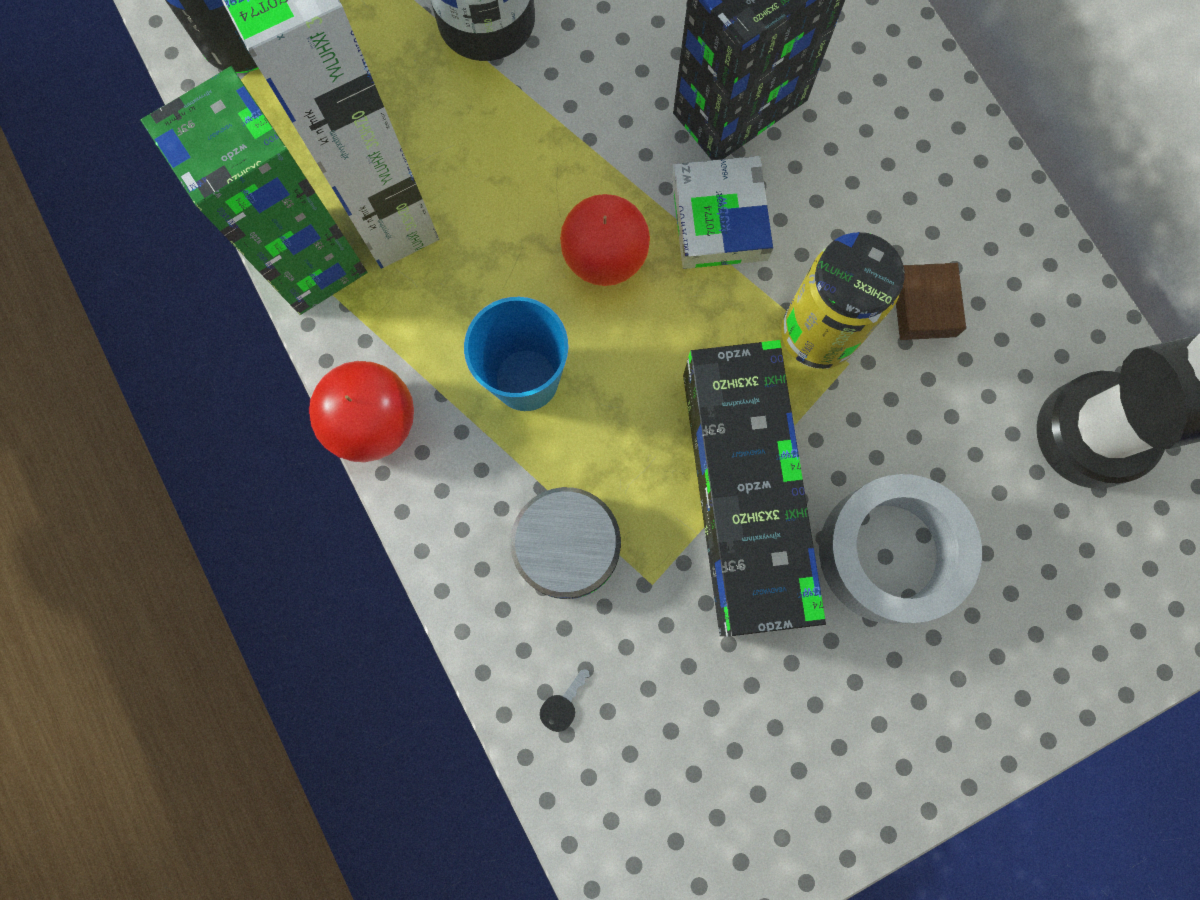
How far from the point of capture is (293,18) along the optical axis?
51.3 centimetres

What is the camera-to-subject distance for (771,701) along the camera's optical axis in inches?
29.25

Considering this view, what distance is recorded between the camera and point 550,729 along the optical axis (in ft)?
2.415

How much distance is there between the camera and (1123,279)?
86.6 cm

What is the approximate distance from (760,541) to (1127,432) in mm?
275

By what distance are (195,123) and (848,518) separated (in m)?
0.526

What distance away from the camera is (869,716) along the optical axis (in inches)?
29.15

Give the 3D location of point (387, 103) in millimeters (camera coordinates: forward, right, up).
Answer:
(842, -186, 304)

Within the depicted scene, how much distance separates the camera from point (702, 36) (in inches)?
27.72

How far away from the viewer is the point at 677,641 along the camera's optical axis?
0.752 metres

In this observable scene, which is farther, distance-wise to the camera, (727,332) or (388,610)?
(388,610)

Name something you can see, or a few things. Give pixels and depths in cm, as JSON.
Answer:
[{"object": "jar", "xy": [842, 299], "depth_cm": 66.1}, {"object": "can", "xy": [565, 543], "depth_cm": 73.2}]

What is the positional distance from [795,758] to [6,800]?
60.1cm

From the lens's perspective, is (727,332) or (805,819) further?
(727,332)

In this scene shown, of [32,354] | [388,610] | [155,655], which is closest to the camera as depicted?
[155,655]

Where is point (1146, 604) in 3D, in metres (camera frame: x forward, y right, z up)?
(0.756, 0.430, -0.122)

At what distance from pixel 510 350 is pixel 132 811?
1.823 feet

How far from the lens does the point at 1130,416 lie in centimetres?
65.8
